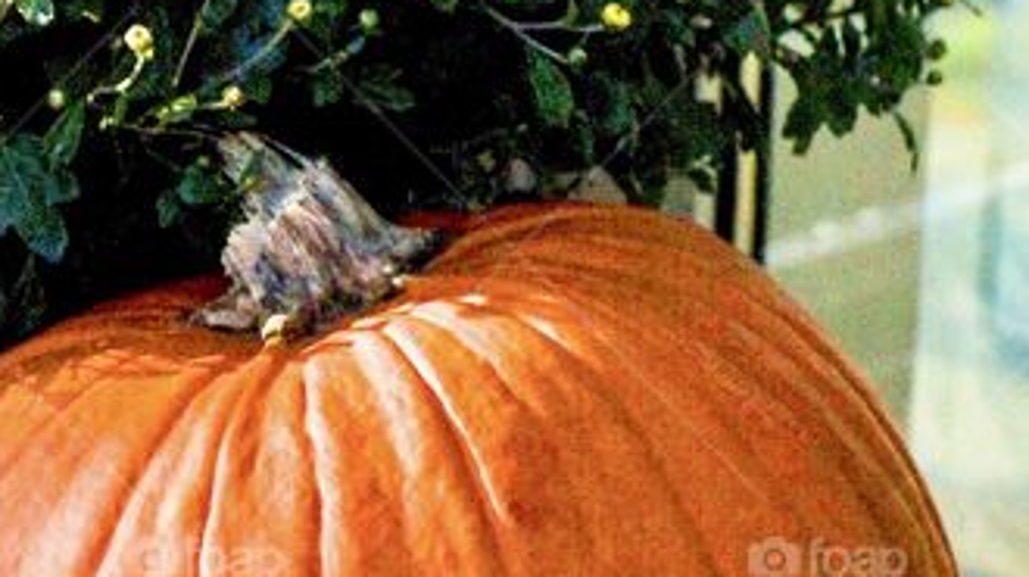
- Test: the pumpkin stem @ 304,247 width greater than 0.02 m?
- Yep.
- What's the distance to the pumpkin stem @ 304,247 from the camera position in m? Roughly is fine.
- The estimated depth of the pumpkin stem @ 304,247 from the camera is 1.5 m.
